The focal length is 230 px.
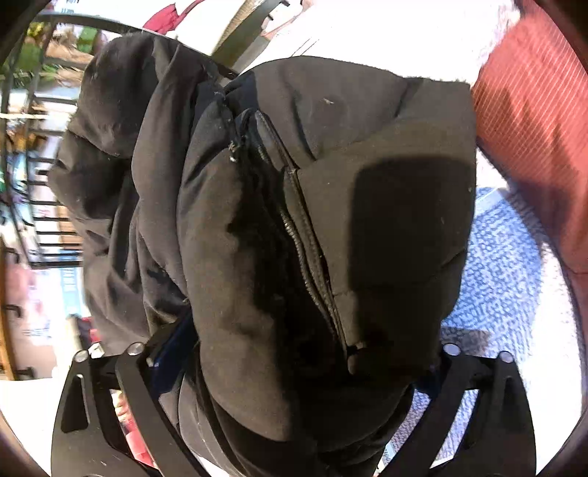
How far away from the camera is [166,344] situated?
73 millimetres

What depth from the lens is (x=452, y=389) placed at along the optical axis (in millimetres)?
44

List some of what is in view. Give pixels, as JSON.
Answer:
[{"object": "red cushion", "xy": [532, 121]}]

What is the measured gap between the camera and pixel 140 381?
51 mm

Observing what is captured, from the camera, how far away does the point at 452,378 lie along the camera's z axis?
1.89 inches

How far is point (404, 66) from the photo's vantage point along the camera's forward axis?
116mm

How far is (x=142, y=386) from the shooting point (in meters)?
0.049

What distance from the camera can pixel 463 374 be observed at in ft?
0.156

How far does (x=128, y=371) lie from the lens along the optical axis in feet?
0.174
